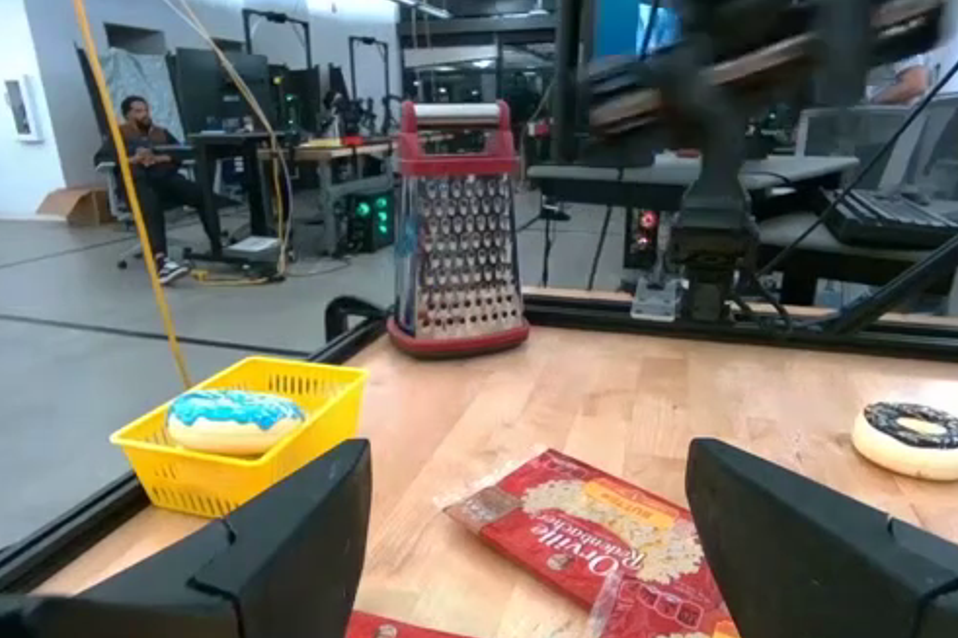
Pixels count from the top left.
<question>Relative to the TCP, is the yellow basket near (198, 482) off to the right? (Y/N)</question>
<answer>N</answer>
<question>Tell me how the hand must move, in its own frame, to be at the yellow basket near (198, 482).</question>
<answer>left by 17.7 centimeters, down by 15.3 centimeters and forward by 23.8 centimeters</answer>
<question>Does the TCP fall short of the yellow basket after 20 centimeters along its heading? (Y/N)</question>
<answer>Y</answer>
